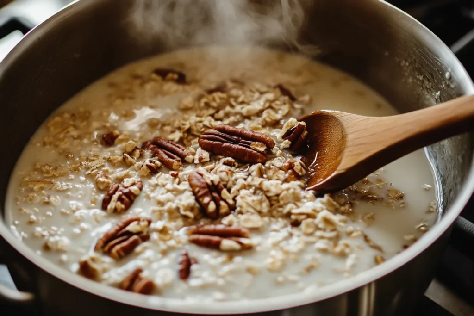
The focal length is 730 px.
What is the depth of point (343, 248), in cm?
28.9
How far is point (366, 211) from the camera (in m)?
0.311
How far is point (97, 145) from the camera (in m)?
0.342
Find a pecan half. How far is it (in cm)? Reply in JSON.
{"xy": [237, 143], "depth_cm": 33.0}
